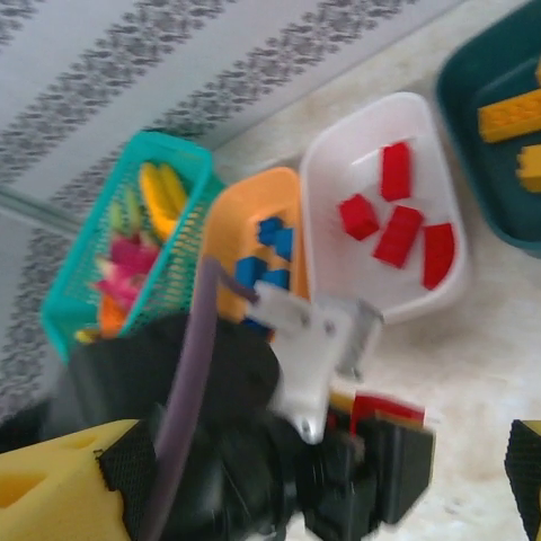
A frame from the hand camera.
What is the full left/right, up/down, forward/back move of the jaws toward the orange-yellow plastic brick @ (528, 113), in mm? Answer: right: 195, then up: 28, then forward: 386
